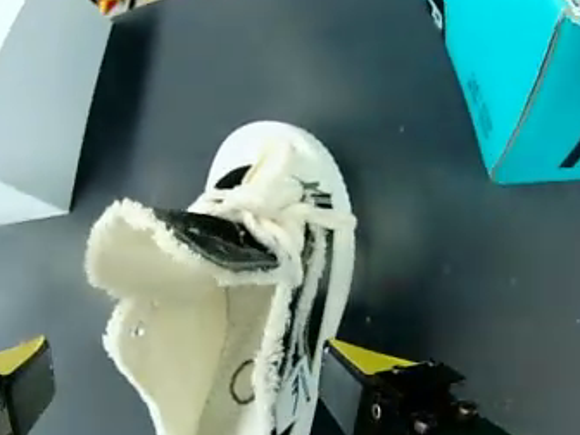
Between the point at (323, 12) and the point at (456, 363), which is further from where the shot was taken? Answer: point at (323, 12)
Between the point at (7, 52) and the point at (154, 75), which is further from where the shot was taken? Answer: point at (154, 75)
Between the point at (278, 168) and the point at (451, 130), which is further from where the shot was taken? Answer: point at (451, 130)
what depth is the point at (321, 69) at
(Unit: centimeters) Leave out the unit. Answer: 29.7
I'm wondering how far the point at (7, 52) is from the point at (321, 69). (Unit: centimeters) Leave out the unit. Answer: 29.9
Length of the straight line joining the point at (154, 75) and the point at (456, 363) in centimeters? Leave out the unit. Answer: 38.2
